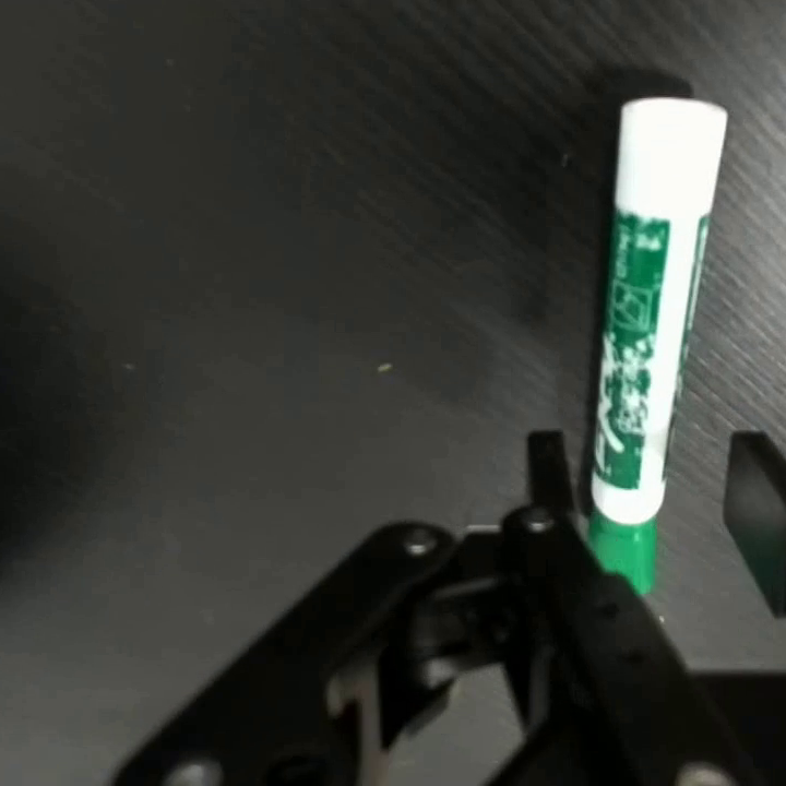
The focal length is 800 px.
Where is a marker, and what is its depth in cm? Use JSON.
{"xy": [657, 317], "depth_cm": 15.9}
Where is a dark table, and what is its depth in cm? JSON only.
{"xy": [285, 273], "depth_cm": 17.0}
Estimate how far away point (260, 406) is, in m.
0.19
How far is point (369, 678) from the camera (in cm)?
9.9
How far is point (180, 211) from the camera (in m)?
0.16
